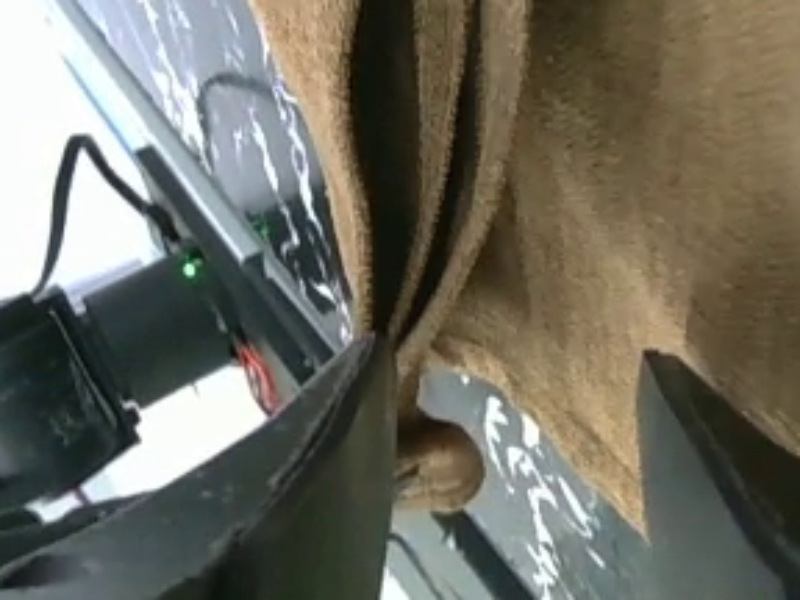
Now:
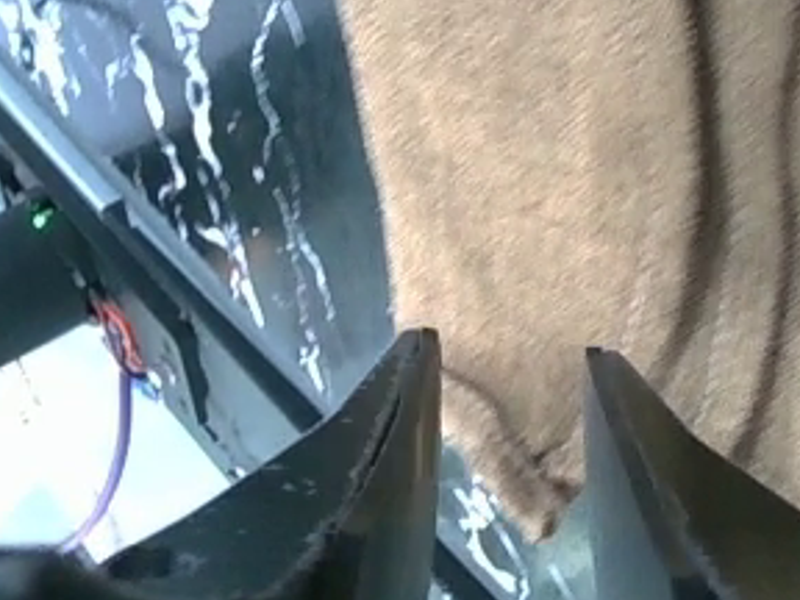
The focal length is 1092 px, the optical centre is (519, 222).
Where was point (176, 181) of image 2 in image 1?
[292, 239]
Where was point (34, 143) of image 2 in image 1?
[189, 197]
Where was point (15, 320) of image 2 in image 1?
[164, 361]
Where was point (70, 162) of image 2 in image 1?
[218, 216]
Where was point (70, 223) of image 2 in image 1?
[215, 273]
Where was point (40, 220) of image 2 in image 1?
[190, 269]
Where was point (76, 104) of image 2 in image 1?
[216, 166]
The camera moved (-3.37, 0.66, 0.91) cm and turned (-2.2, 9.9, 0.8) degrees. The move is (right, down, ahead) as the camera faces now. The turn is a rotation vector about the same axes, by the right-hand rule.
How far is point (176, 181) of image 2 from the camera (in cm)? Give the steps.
Match in image 1: (292, 239)
Lens distortion: small
Without the rotation = (292, 239) rotated by (2.2, -9.9, -0.8) degrees = (86, 201)
Parallax in x = 86 − 176 = -90 px
Pixels from centre = 86 − 519 = -433 px
Depth = (focal length × move right − pixels from centre × move ahead) ÷ parallax = (1092 × (-3.37) − (-433) × 0.91) ÷ (-90) = (-3680.04 − (-394.03)) ÷ (-90) = -3286.01 ÷ (-90) = 36.5 cm
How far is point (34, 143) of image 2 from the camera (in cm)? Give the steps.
Match in image 1: (189, 197)
Lens distortion: small
Without the rotation = (189, 197) rotated by (2.2, -9.9, -0.8) degrees = (-32, 158)
Parallax in x = -32 − 34 = -66 px
Pixels from centre = -32 − 519 = -551 px
Depth = (focal length × move right − pixels from centre × move ahead) ÷ parallax = (1092 × (-3.37) − (-551) × 0.91) ÷ (-66) = (-3680.04 − (-501.41)) ÷ (-66) = -3178.63 ÷ (-66) = 48.2 cm
